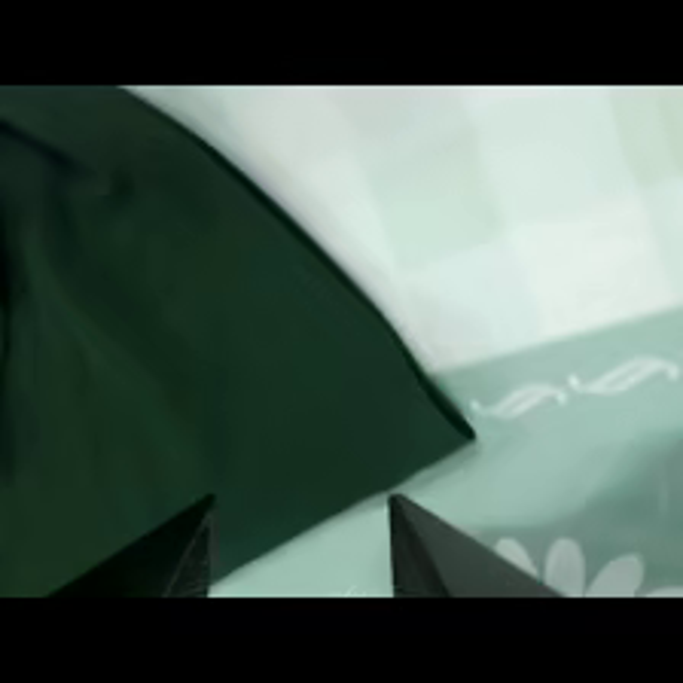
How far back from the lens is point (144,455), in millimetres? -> 357 mm.
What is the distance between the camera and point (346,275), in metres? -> 0.281 m.
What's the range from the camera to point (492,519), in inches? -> 11.5 in.
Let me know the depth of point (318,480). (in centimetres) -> 31.9 cm.
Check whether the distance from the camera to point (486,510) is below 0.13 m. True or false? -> False.
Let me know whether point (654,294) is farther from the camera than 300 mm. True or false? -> False.
